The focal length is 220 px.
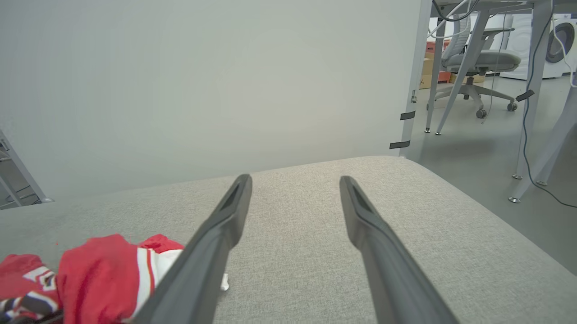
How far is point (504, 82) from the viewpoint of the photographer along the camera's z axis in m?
2.283

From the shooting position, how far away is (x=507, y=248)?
0.248 meters

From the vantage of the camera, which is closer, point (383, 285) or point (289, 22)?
point (383, 285)

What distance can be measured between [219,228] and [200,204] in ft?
1.049

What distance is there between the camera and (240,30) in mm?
521

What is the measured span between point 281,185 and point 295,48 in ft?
1.180

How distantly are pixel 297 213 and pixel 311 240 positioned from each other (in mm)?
55

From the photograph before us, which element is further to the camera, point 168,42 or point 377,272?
point 168,42

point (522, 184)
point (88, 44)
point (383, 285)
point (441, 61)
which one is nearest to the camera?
point (383, 285)

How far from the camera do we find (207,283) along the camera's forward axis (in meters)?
0.060

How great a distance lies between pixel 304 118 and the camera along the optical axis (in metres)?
0.633

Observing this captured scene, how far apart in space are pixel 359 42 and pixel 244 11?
0.954 ft

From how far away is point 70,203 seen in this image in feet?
1.355

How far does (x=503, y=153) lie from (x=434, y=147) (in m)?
0.341

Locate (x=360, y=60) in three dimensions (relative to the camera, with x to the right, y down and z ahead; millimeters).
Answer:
(191, -265, 575)

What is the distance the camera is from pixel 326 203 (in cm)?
34.0

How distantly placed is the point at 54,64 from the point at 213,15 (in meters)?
0.405

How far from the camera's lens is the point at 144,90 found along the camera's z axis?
1.843 ft

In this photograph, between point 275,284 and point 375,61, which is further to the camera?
point 375,61

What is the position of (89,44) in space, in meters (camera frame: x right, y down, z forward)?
(-0.469, -0.277, 0.497)

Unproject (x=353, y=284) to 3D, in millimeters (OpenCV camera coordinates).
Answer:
(67, 125, 221)

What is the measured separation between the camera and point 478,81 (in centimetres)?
203.9

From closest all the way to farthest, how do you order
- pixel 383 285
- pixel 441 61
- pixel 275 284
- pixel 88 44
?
pixel 383 285, pixel 275 284, pixel 88 44, pixel 441 61
